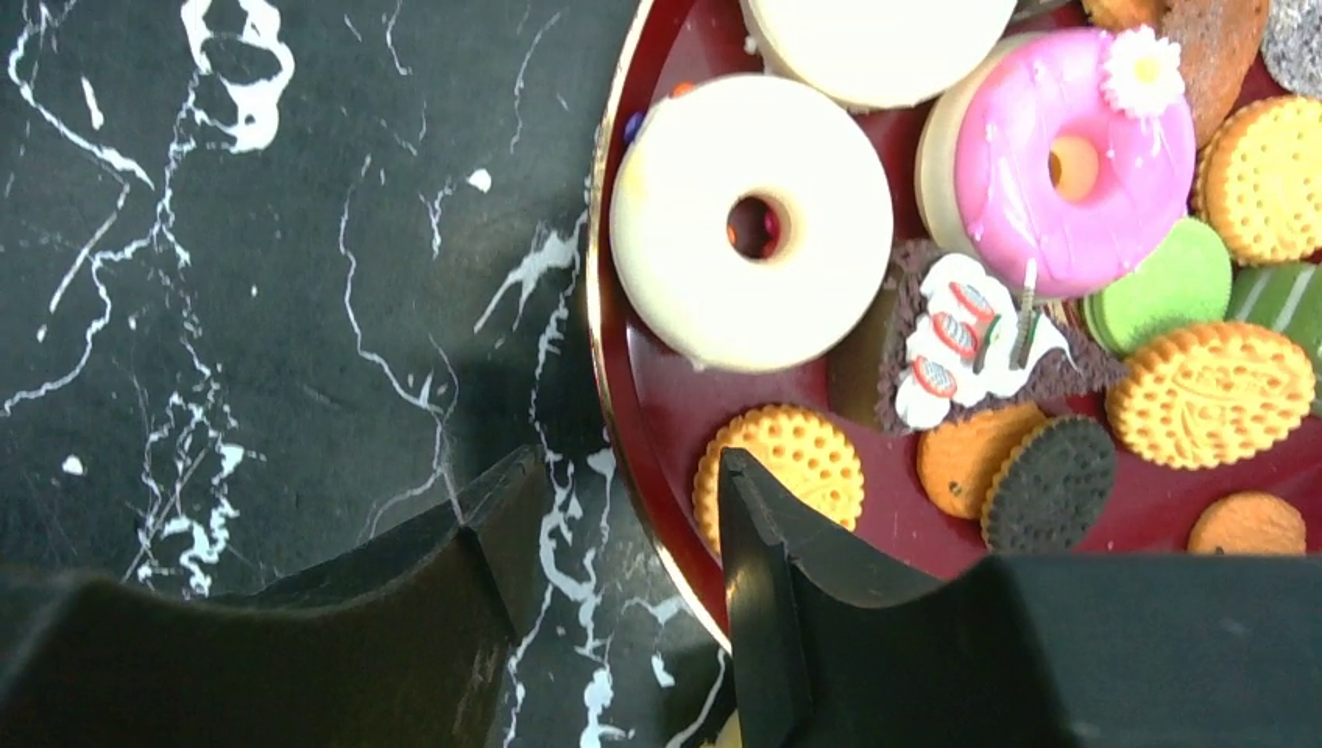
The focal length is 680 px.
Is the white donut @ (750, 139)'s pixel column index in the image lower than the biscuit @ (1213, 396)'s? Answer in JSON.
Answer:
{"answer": "yes"}
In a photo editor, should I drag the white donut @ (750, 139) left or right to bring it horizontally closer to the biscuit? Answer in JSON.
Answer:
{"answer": "right"}
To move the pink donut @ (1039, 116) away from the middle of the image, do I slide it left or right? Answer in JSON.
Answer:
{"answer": "right"}
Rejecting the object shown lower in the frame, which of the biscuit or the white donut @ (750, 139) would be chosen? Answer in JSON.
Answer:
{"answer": "the white donut"}
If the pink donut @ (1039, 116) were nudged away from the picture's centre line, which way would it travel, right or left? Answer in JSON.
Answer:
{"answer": "right"}
